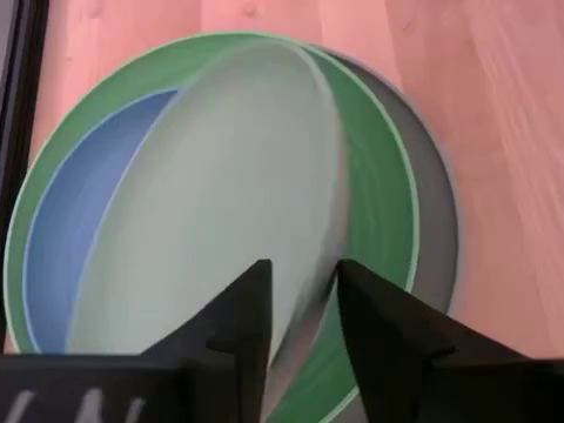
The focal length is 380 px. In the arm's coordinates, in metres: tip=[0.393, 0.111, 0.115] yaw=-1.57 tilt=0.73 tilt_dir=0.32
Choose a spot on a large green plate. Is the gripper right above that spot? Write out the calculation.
Large green plate: pixel (382, 225)
Where the gripper would land: (349, 314)
Offset right in the picture ≈ 0.022 m
Offset up in the picture ≈ 0.040 m
Picture right, in the arm's axes = (cos(yaw), sin(yaw)) = (cos(-1.57), sin(-1.57)) = (0.001, -1.000)
Picture up, in the arm's axes = (-sin(yaw), cos(yaw)) = (1.000, 0.001)
Move = offset right * picture right + offset up * picture up = 0.022 * (0.001, -1.000) + 0.040 * (1.000, 0.001) = (0.040, -0.022) m
Target = tip + move = (0.393, 0.111) + (0.040, -0.022) = (0.433, 0.089) m
Length of the move = sqrt(0.040^2 + (-0.022)^2) = 0.046 m
Lined up (within 0.02 m)? 0.046 >= 0.02, so no
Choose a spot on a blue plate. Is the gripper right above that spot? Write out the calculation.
Blue plate: pixel (79, 192)
Where the gripper would land: (349, 314)
Offset right in the picture ≈ -0.163 m
Offset up in the picture ≈ 0.077 m
Picture right, in the arm's axes = (cos(yaw), sin(yaw)) = (cos(-1.57), sin(-1.57)) = (0.001, -1.000)
Picture up, in the arm's axes = (-sin(yaw), cos(yaw)) = (1.000, 0.001)
Move = offset right * picture right + offset up * picture up = -0.163 * (0.001, -1.000) + 0.077 * (1.000, 0.001) = (0.077, 0.163) m
Target = tip + move = (0.393, 0.111) + (0.077, 0.163) = (0.470, 0.274) m
Length of the move = sqrt(0.077^2 + 0.163^2) = 0.180 m
Lined up (within 0.02 m)? 0.180 >= 0.02, so no
